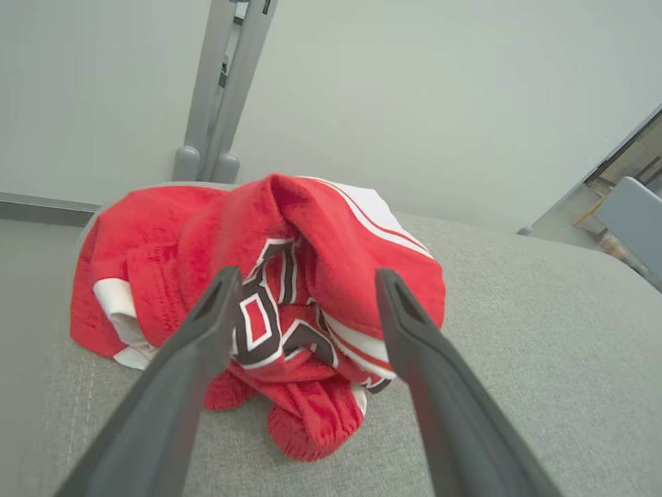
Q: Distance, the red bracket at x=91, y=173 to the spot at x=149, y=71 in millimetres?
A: can't see any red bracket
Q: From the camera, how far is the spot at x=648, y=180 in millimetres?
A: 2899
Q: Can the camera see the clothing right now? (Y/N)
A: Y
